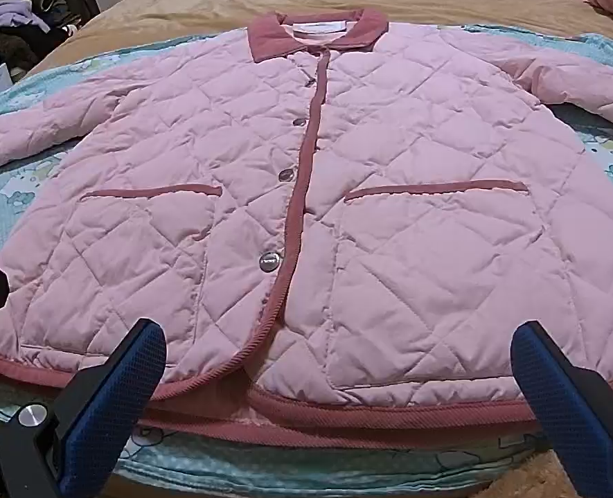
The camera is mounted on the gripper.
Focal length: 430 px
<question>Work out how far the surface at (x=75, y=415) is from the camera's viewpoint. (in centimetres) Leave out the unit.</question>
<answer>7.3</answer>
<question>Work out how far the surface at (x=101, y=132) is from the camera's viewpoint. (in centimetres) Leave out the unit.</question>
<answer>46.7</answer>
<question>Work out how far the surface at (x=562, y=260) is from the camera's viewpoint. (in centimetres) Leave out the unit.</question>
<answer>23.9</answer>
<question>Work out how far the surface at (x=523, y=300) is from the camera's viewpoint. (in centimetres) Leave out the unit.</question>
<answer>22.4</answer>
